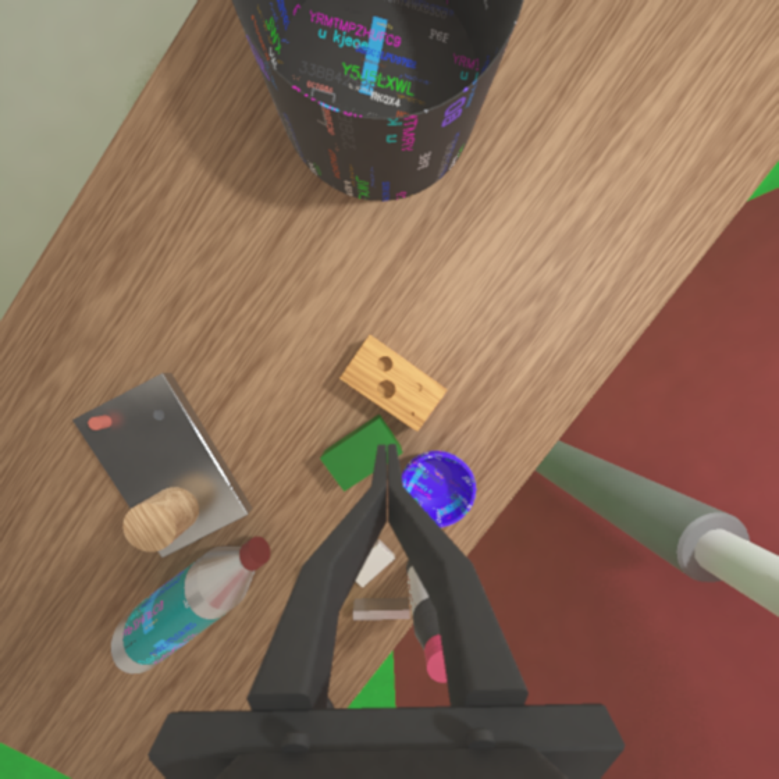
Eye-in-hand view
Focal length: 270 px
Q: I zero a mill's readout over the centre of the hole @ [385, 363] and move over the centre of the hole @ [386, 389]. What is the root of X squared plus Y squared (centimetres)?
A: 2.6 cm.
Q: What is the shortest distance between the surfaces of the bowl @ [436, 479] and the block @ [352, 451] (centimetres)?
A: 1.3 cm.
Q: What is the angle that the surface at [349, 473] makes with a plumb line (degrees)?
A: 90°.
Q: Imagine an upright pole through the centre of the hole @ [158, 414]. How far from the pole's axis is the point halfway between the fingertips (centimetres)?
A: 24.2 cm.
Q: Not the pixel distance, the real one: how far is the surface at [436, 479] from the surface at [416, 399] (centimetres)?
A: 10.4 cm.
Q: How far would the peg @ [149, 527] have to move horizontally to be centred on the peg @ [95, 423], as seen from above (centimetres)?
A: 12.0 cm.
